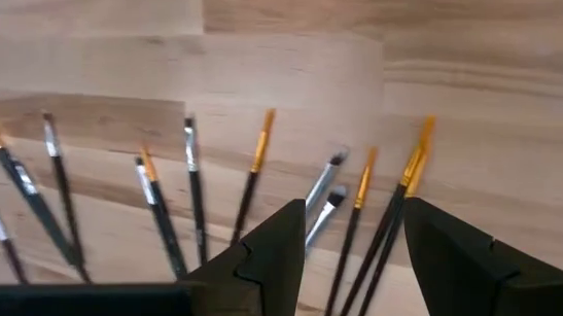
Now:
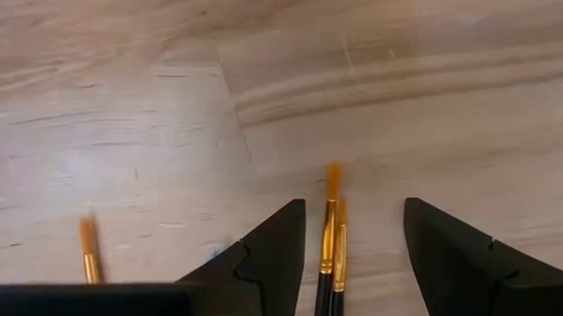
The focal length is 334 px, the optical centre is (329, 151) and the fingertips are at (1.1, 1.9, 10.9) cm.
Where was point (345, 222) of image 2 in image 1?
[426, 155]
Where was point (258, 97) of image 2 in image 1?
[400, 66]
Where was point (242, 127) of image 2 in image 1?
[384, 81]
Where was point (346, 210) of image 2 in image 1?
[429, 147]
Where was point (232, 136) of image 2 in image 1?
[375, 85]
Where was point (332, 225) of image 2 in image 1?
[418, 154]
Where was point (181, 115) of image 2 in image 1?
[350, 65]
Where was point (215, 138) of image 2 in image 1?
[365, 84]
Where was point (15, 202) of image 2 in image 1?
[236, 90]
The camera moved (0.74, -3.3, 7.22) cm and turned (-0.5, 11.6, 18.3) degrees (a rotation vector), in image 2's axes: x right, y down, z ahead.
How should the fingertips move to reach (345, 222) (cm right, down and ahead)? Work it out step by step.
Match in image 1: (426, 155)
Lens distortion: small
Corrected for the turn = (426, 155) rotated by (0.5, -11.6, -18.3) degrees = (353, 133)
Disparity in y = 133 - 222 = -89 px
Pixels from centre = 133 - 151 = -18 px
Depth = (focal length * move down - pixels from centre * move ahead) / disparity = (334 * (-3.3) - (-18) * 7.22) / (-89) = (-1102.2 - (-129.96)) / (-89) = -972.24 / (-89) = 10.9 cm
Right of the camera = (x - centre x) * depth / focal length = (345 - 329) * 10.9 / 334 = 0.5 cm
Down from the camera = (y - centre y) * depth / focal length = (222 - 151) * 10.9 / 334 = 2.3 cm
From the fingertips = (right, down, depth) - fingertips = (0.5, 2.3, 10.9) - (1.1, 1.9, 10.9) = (-0.6, 0.4, 0.0) cm
Between the fingers? yes
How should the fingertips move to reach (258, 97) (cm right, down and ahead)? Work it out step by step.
Match in image 1: (400, 66)
Lens distortion: small
Corrected for the turn = (400, 66) rotated by (0.5, -11.6, -18.3) degrees = (302, 57)
Disparity in x = 302 - 258 = 44 px
Pixels from centre = 302 - 329 = -27 px
Depth = (focal length * move right - pixels from centre * move ahead) / disparity = (334 * 0.74 - (-27) * 7.22) / 44 = (247.16 - (-194.94)) / 44 = 442.1 / 44 = 10.0 cm
Right of the camera = (x - centre x) * depth / focal length = (258 - 329) * 10.0 / 334 = -2.1 cm
Down from the camera = (y - centre y) * depth / focal length = (97 - 151) * 10.0 / 334 = -1.6 cm
From the fingertips = (right, down, depth) - fingertips = (-2.1, -1.6, 10.0) - (1.1, 1.9, 10.9) = (-3.2, -3.5, -0.9) cm
Between the fingers? no
